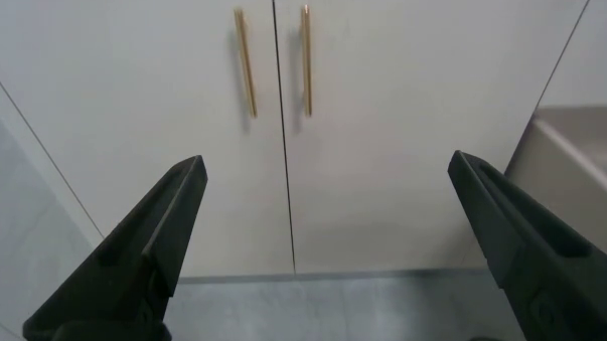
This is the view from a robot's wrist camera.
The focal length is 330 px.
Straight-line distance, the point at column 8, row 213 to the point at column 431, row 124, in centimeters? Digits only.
69.6
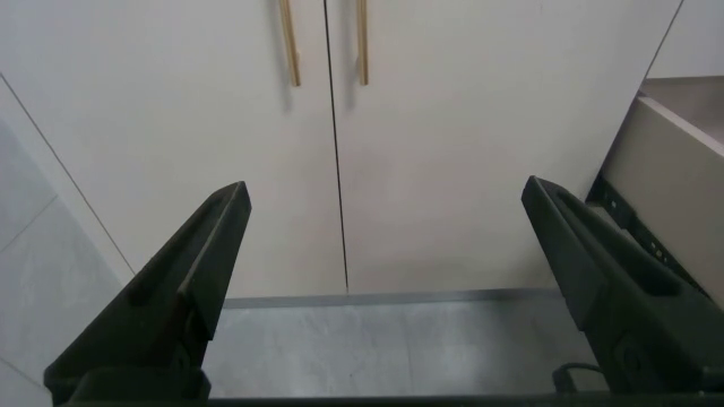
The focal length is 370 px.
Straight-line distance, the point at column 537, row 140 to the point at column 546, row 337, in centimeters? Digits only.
50.0
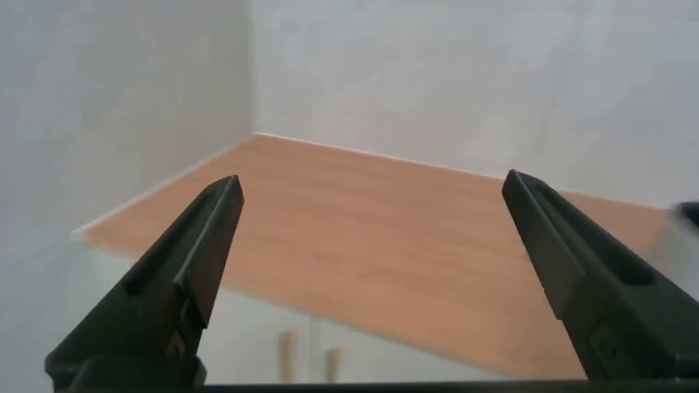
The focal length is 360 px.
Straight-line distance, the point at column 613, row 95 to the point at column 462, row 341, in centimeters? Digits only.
69.8
